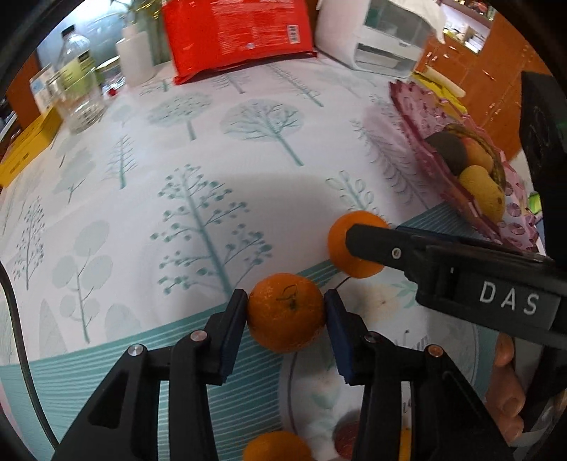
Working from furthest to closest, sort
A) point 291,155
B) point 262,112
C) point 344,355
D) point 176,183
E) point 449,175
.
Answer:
point 262,112 → point 291,155 → point 176,183 → point 449,175 → point 344,355

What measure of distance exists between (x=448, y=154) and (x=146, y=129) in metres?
0.345

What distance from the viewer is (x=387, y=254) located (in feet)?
0.310

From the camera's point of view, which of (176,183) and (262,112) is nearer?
(176,183)

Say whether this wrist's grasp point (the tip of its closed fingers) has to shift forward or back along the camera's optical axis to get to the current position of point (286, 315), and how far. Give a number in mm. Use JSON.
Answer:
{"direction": "back", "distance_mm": 32}

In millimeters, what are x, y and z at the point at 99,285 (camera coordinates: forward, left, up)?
(123, 143, -35)

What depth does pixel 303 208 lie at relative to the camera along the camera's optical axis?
17.2 centimetres

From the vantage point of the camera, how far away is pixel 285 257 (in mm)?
153

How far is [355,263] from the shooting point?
13.1cm

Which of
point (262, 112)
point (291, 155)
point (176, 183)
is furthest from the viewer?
point (262, 112)

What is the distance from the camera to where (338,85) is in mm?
288

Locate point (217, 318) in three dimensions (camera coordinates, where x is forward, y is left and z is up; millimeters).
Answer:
(90, 29, -35)

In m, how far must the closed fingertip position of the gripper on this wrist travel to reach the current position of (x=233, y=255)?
0.046

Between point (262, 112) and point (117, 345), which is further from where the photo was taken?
point (262, 112)

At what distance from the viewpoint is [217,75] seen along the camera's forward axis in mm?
266

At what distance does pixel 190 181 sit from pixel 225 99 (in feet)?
0.471

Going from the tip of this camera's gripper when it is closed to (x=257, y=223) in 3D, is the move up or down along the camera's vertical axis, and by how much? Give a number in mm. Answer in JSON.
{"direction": "up", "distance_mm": 48}

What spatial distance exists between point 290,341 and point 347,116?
10.57 inches

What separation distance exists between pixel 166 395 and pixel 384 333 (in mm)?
159

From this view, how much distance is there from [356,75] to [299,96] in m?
0.204

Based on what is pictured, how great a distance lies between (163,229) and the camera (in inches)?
5.90

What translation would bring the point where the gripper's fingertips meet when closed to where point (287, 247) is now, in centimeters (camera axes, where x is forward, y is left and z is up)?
(2.6, -0.4, 3.0)

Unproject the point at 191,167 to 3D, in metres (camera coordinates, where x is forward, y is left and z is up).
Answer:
(0.177, 0.082, 0.066)

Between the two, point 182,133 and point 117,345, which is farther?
point 182,133

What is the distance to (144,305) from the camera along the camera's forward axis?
0.125 m

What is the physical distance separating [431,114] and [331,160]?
0.215 metres

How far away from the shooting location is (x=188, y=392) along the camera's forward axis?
0.048m
